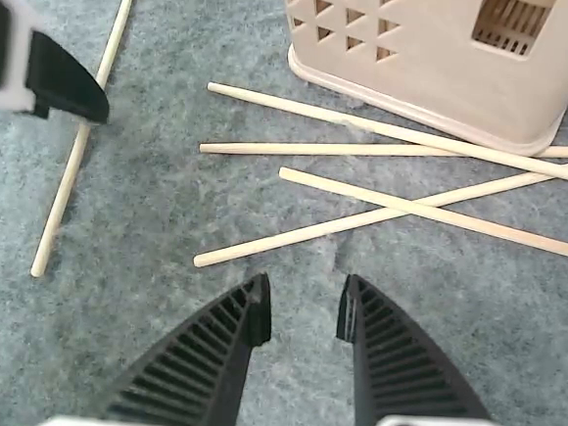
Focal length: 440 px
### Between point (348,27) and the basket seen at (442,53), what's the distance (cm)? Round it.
roughly 4 cm

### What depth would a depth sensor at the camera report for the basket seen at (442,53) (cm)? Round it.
roughly 18 cm

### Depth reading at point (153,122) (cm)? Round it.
roughly 25 cm

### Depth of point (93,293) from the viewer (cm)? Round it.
roughly 21 cm

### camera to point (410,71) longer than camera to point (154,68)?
no

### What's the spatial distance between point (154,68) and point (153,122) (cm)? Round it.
roughly 4 cm

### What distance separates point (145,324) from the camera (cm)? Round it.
roughly 20 cm

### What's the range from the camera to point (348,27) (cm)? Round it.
roughly 20 cm

